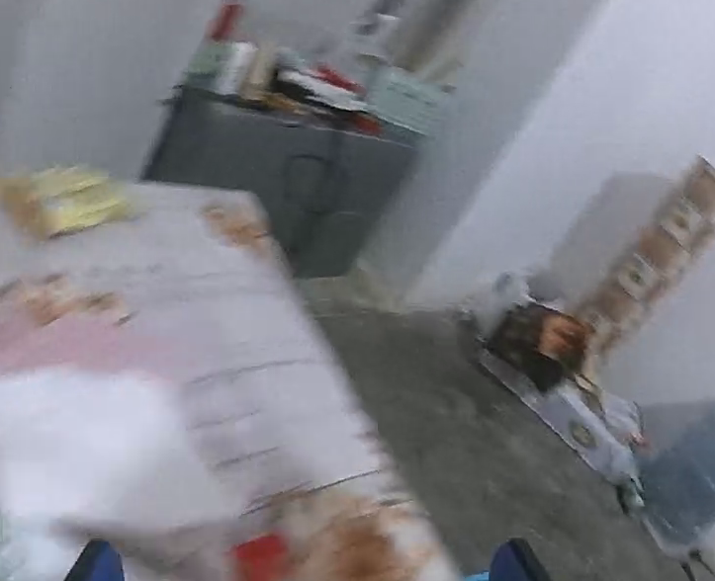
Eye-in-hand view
The surface at column 152, row 295 — depth? Answer in a sentence. The estimated depth of the surface at column 152, row 295 from the camera is 41.7 cm.
How far off is the surface at column 209, row 223 from whoever took this picture? Answer in a sentence. Looking through the camera, the surface at column 209, row 223 is about 52.9 cm away.
What is the depth value of the surface at column 572, row 269? Answer in a sentence. The surface at column 572, row 269 appears at a camera distance of 182.0 cm.
From the camera, how far is the surface at column 38, row 424? Answer in a sentence. The z-distance from the camera to the surface at column 38, row 424 is 21.6 cm.
distance camera the surface at column 575, row 349
Answer in a sentence. The image puts the surface at column 575, row 349 at a depth of 145.8 cm.
Distance from camera: which is greater, the surface at column 313, row 379 or the surface at column 408, row 2? Answer in a sentence. Measured from the camera, the farther of the surface at column 313, row 379 and the surface at column 408, row 2 is the surface at column 408, row 2.
Please give distance of the surface at column 38, row 424 from the surface at column 209, row 223. Answer in a sentence. The actual distance between the surface at column 38, row 424 and the surface at column 209, row 223 is close to 33.2 cm.
how far between the surface at column 572, row 269 and the surface at column 152, row 295
Answer in a sentence. Taking depth into account, the surface at column 572, row 269 and the surface at column 152, row 295 are 162.3 cm apart.
